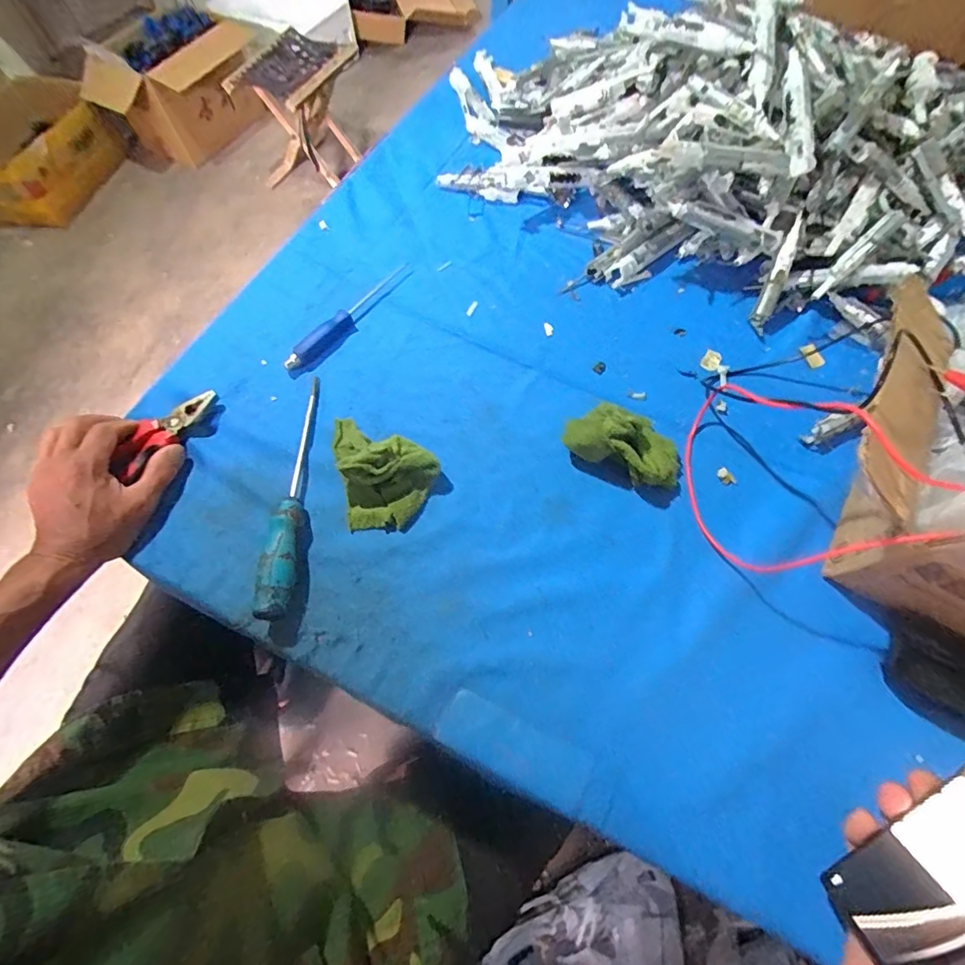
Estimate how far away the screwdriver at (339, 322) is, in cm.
54.9
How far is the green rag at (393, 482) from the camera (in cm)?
45.5
